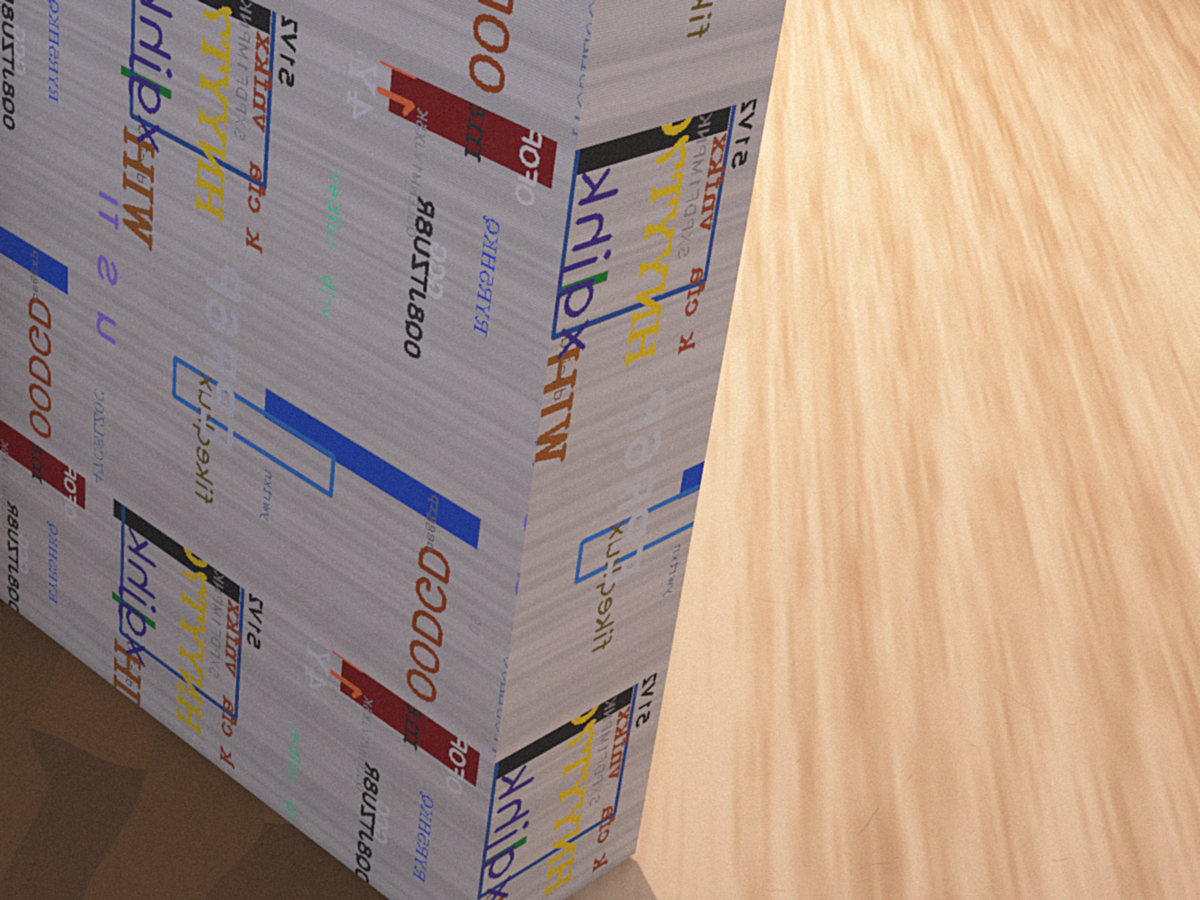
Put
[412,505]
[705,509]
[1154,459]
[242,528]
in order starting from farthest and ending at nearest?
[1154,459], [705,509], [242,528], [412,505]

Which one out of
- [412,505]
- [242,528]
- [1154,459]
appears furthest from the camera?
[1154,459]

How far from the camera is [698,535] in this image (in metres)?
0.63

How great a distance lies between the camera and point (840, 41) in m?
1.07

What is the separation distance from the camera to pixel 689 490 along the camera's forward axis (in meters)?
0.45

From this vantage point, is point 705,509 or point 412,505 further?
point 705,509

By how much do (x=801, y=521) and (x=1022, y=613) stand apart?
0.242ft

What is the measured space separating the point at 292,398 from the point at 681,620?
0.18 m

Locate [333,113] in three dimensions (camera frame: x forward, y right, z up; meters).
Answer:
(0.408, -0.052, 0.065)

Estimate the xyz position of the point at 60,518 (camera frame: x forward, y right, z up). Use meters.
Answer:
(0.522, -0.135, -0.017)

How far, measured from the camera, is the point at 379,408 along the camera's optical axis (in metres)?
0.42

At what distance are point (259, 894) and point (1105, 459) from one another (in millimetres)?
356

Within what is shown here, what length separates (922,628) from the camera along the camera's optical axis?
0.60 metres

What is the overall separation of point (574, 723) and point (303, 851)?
0.08 metres

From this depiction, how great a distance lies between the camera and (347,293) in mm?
421

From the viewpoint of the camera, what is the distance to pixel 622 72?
368 mm

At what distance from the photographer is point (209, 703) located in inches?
19.73

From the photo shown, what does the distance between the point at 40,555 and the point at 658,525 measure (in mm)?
181

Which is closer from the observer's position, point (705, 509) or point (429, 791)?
point (429, 791)

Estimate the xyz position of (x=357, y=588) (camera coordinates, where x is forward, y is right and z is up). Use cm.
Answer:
(44.8, -5.2, -3.0)

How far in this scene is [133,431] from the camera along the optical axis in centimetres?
48.9

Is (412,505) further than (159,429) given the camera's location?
No
